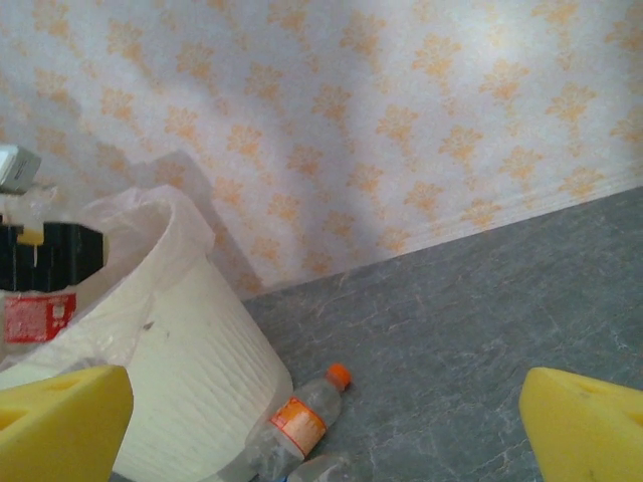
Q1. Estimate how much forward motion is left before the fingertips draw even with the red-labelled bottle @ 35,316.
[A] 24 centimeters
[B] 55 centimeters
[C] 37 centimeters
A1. [A] 24 centimeters

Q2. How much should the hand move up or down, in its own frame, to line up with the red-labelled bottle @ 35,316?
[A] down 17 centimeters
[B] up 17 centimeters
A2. [A] down 17 centimeters

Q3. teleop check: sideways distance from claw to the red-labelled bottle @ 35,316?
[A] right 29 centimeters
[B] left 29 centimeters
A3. [B] left 29 centimeters

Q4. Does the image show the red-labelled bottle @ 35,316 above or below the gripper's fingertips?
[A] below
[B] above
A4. [B] above

